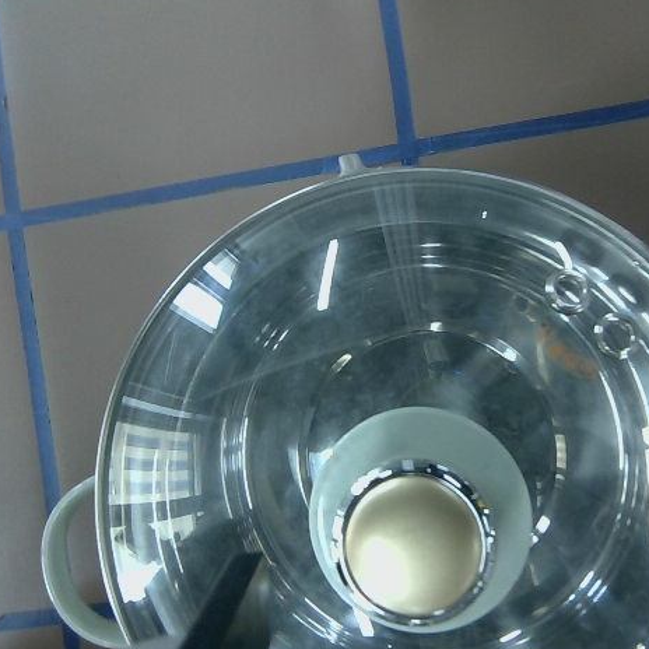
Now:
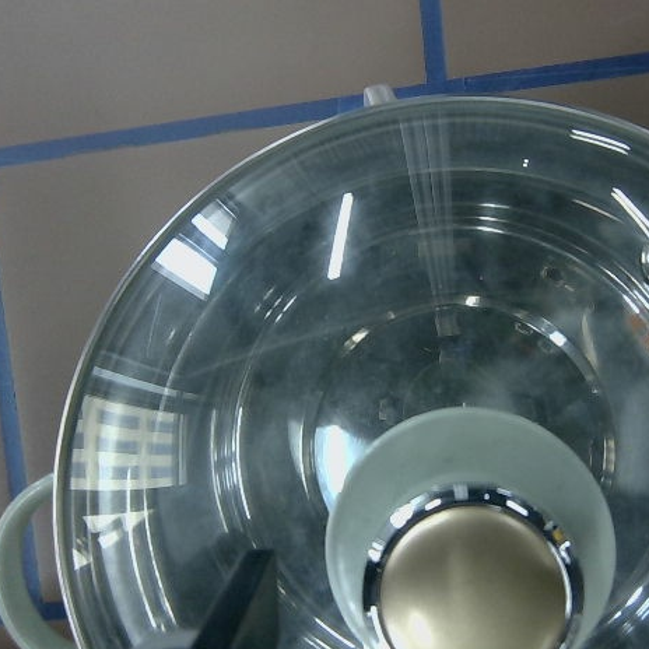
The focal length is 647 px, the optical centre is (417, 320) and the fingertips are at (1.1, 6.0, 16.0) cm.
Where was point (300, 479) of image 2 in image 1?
[297, 484]
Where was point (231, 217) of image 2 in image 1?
[236, 263]
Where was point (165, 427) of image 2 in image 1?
[182, 445]
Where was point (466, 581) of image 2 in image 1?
[404, 530]
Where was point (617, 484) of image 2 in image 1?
[570, 479]
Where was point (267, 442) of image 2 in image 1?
[269, 453]
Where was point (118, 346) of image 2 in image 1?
[141, 377]
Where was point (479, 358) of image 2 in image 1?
[446, 375]
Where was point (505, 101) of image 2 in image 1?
[449, 171]
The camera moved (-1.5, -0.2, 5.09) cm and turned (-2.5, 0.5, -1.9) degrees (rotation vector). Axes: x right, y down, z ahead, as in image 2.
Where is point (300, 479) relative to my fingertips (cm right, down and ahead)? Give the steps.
Match in image 1: (297, 484)
Lens distortion: small
Corrected for the turn = (297, 484) rotated by (2.5, -0.5, 1.9) degrees = (288, 450)
Shift in y = 450 − 479 = -29 px
Pixels from centre = 450 − 320 = 130 px
Depth = (focal length × move down − pixels from centre × move ahead) ÷ shift = (647 × (-0.2) − 130 × 5.09) ÷ (-29) = (-129.4 − 661.7) ÷ (-29) = -791.1 ÷ (-29) = 27.3 cm
Right of the camera = (x − centre x) × depth ÷ focal length = (300 − 417) × 27.3 ÷ 647 = -4.9 cm
Down from the camera = (y − centre y) × depth ÷ focal length = (479 − 320) × 27.3 ÷ 647 = 6.7 cm
From the fingertips = (right, down, depth) − fingertips = (-4.9, 6.7, 27.3) − (1.1, 6.0, 16.0) = (-6.0, 0.7, 11.3) cm
Between the fingers? no
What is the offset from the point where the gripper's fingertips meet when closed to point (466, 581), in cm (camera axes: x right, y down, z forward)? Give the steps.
Match in image 1: (404, 530)
Lens distortion: small
Corrected for the turn = (404, 530) rotated by (2.5, -0.5, 1.9) degrees = (392, 499)
Shift in y = 499 − 581 = -82 px
Pixels from centre = 499 − 320 = 179 px
Depth = (focal length × move down − pixels from centre × move ahead) ÷ shift = (647 × (-0.2) − 179 × 5.09) ÷ (-82) = (-129.4 − 911.11) ÷ (-82) = -1040.51 ÷ (-82) = 12.7 cm
Right of the camera = (x − centre x) × depth ÷ focal length = (466 − 417) × 12.7 ÷ 647 = 1.0 cm
Down from the camera = (y − centre y) × depth ÷ focal length = (581 − 320) × 12.7 ÷ 647 = 5.1 cm
From the fingertips = (right, down, depth) − fingertips = (1.0, 5.1, 12.7) − (1.1, 6.0, 16.0) = (-0.1, -0.9, -3.3) cm
Between the fingers? maybe
